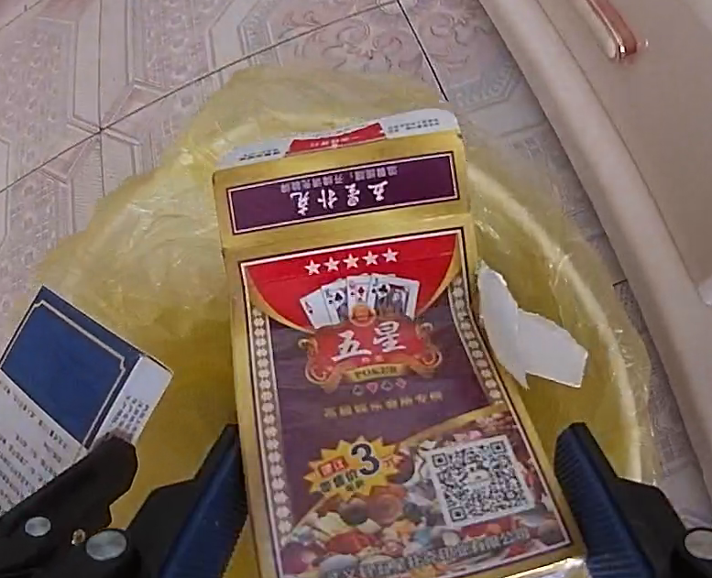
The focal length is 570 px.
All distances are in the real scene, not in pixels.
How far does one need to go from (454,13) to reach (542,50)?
20.0 centimetres

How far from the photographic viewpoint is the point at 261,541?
0.310 ft

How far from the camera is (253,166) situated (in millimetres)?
127

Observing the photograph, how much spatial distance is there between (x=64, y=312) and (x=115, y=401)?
4.2 cm

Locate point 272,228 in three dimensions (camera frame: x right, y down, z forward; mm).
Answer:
(-19, -14, 128)

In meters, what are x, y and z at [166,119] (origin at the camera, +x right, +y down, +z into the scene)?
(-0.234, -0.205, 0.638)

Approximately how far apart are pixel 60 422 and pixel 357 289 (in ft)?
0.342

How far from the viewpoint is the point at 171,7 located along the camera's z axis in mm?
701

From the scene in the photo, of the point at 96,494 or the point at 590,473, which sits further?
the point at 96,494

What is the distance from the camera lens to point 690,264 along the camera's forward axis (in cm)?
33.6

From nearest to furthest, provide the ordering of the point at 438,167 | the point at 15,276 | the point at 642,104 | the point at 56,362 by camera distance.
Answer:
the point at 438,167, the point at 56,362, the point at 642,104, the point at 15,276

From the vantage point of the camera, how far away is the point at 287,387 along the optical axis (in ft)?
0.384

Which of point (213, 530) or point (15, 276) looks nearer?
point (213, 530)

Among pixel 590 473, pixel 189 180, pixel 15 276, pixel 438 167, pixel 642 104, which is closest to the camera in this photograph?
pixel 590 473

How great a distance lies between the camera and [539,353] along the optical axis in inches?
4.58

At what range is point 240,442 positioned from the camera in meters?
0.109

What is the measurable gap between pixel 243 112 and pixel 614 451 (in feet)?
0.657

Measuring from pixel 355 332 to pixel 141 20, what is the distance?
0.773 metres

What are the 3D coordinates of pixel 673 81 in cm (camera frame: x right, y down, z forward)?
(18.0, -12.2, 27.1)

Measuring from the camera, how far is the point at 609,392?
17.6cm

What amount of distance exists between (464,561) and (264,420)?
49mm

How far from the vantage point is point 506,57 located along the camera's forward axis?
1.817 feet
